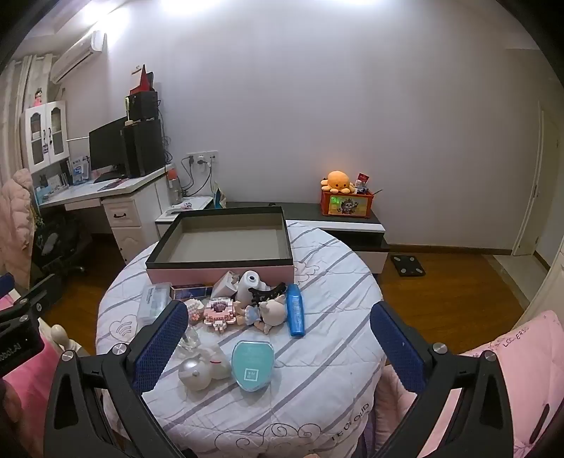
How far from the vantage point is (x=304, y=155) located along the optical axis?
138.2cm

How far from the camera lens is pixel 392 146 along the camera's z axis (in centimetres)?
127.9

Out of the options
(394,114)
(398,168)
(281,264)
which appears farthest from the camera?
(398,168)

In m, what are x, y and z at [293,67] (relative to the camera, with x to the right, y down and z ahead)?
(0.106, -1.127, 1.068)

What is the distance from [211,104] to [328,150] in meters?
0.864

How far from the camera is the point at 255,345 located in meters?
0.252

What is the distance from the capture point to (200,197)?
1552 mm

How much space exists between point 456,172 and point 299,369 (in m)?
1.932

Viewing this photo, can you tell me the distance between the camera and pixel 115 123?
111.4 centimetres

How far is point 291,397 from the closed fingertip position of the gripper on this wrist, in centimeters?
17.5

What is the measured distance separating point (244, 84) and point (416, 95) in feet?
3.983

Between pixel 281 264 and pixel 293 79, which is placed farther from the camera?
pixel 293 79

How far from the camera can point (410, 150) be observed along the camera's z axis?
4.162 ft

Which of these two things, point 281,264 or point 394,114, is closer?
point 281,264

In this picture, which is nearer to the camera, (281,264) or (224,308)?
(224,308)

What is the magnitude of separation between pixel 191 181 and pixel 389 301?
63.95 inches

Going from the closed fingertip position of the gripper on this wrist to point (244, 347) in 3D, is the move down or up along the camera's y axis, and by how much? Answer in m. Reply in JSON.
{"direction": "down", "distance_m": 0.097}

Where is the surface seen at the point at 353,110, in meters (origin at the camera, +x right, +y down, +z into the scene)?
(0.506, -0.870, 1.189)

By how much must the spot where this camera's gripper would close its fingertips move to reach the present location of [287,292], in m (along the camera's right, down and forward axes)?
(0.015, 0.051, 0.239)

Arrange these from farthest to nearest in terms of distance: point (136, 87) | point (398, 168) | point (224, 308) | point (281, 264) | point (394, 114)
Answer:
1. point (398, 168)
2. point (394, 114)
3. point (136, 87)
4. point (281, 264)
5. point (224, 308)

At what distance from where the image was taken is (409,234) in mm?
1607

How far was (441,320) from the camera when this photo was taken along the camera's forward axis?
1.028 metres

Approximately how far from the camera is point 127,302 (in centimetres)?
33.3

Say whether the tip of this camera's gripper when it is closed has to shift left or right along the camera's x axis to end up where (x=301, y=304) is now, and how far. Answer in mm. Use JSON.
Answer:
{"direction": "right", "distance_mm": 37}

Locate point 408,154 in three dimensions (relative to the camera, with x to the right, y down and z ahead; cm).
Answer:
(95.5, -63.7, 129.0)

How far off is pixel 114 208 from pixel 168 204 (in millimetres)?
433

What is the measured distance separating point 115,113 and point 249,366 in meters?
2.071
